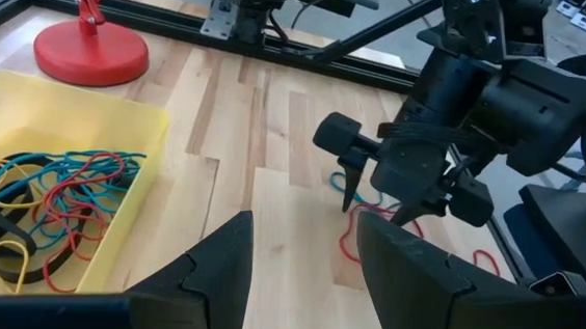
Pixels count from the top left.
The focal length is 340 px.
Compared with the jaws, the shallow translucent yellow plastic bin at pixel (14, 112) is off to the left.
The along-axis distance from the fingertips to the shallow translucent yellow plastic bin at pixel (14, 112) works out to 263 mm.
